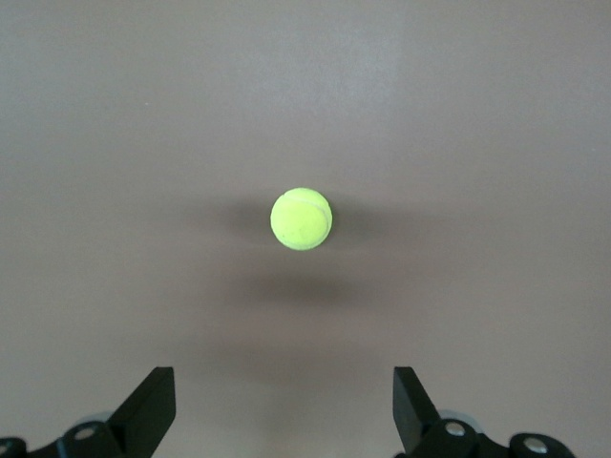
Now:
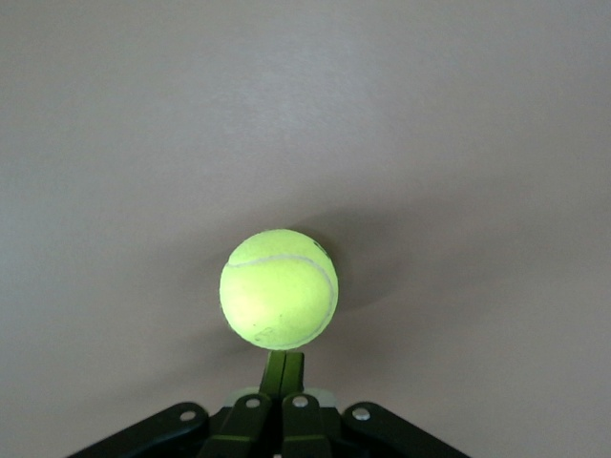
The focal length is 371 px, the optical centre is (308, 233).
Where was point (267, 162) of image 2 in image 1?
[318, 152]
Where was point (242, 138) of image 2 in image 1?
[311, 135]
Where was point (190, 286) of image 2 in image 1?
[252, 200]
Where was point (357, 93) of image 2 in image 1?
[377, 135]
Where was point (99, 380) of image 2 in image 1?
[183, 230]
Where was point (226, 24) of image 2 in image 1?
[326, 75]
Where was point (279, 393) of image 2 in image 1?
on the gripper
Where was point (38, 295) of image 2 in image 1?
[171, 173]
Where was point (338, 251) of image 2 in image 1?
[336, 211]
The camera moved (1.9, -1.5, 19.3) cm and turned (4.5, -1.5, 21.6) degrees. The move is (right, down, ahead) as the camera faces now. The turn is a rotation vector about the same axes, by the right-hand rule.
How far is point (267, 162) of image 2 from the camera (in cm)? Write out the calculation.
Same point in image 1: (318, 152)
Lens distortion: small
Corrected for the turn = (318, 152) rotated by (-4.5, 1.5, -21.6) degrees = (303, 182)
Disparity in x = 303 − 267 = 36 px
Pixels from centre = 303 − 308 = -5 px
Depth = (focal length × move right − pixels from centre × move ahead) / disparity = (371 × 1.9 − (-5) × 19.3) / 36 = (704.9 − (-96.5)) / 36 = 801.4 / 36 = 22.3 cm
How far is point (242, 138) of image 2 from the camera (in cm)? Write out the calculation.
Same point in image 1: (311, 135)
Lens distortion: small
Corrected for the turn = (311, 135) rotated by (-4.5, 1.5, -21.6) degrees = (290, 169)
Disparity in x = 290 − 242 = 48 px
Pixels from centre = 290 − 308 = -18 px
Depth = (focal length × move right − pixels from centre × move ahead) / disparity = (371 × 1.9 − (-18) × 19.3) / 48 = (704.9 − (-347.4)) / 48 = 1052.3 / 48 = 21.9 cm
